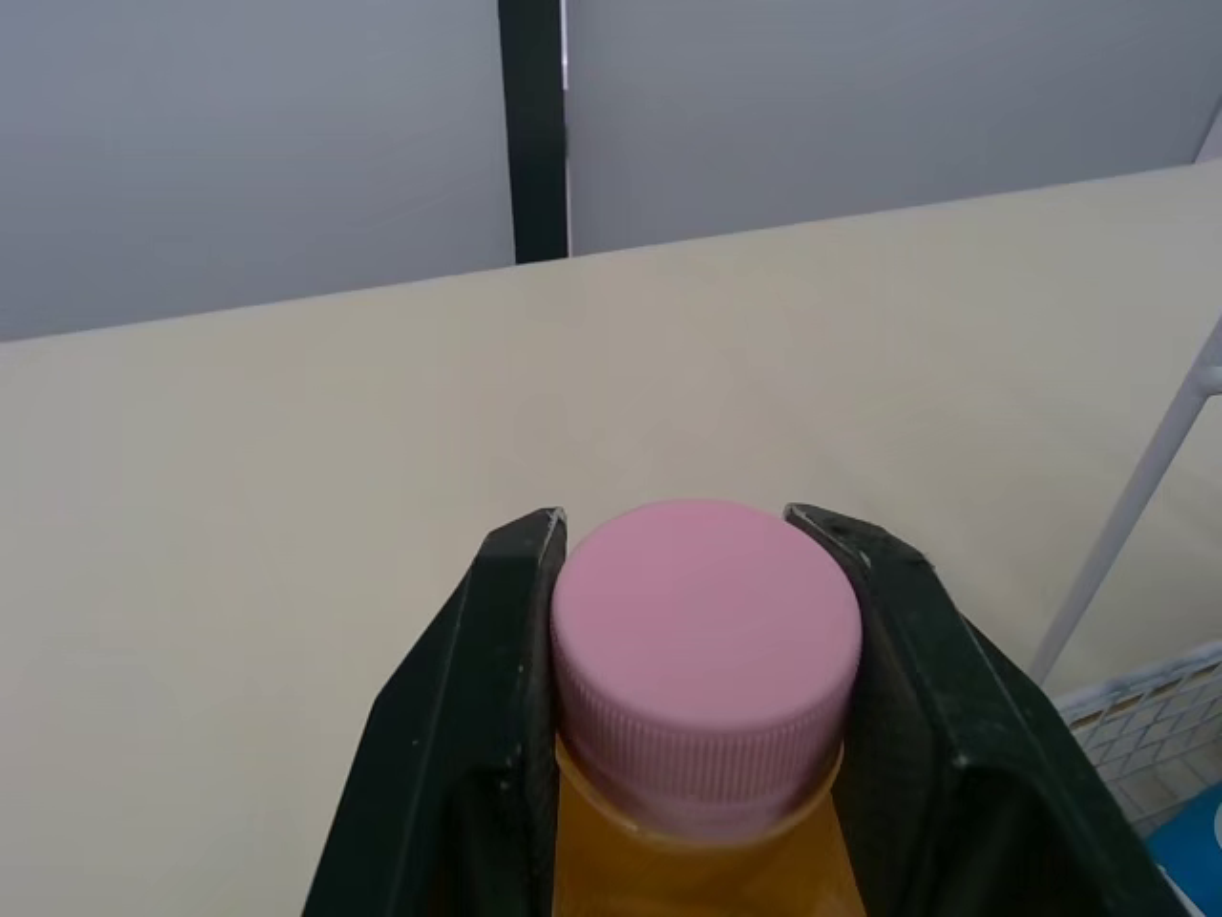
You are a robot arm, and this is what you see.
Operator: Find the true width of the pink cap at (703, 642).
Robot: 0.028 m
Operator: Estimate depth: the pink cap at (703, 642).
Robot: 0.070 m
